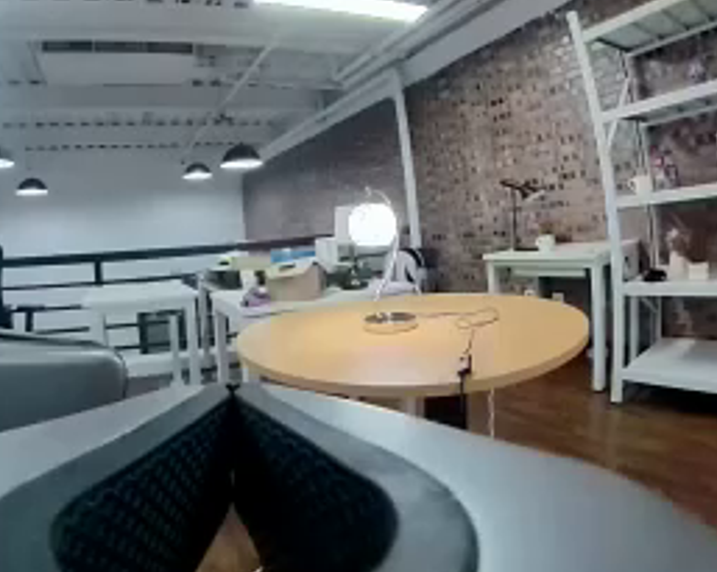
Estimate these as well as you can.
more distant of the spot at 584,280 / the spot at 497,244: The spot at 497,244
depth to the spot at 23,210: 4.13 m
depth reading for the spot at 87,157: 4.43 m
